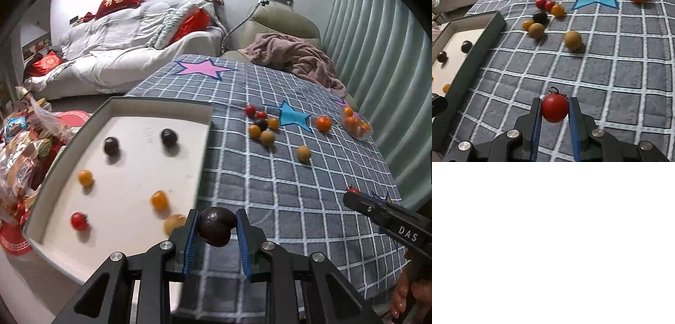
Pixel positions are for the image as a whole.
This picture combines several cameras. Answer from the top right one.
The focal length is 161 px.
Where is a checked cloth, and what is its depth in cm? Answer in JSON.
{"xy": [636, 67], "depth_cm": 17.4}
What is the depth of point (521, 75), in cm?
22.5
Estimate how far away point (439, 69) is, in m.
0.307
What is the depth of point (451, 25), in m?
0.383
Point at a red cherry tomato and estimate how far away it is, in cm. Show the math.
Pixel: (555, 111)
Endpoints: (546, 120), (563, 94)
Span in pixels = √((563 - 546)² + (120 - 94)²) = 31 px
Actual span ≈ 2.2 cm
Distance = focal length × actual span / span in pixels = 161 × 2.2 / 31 = 11.4 cm
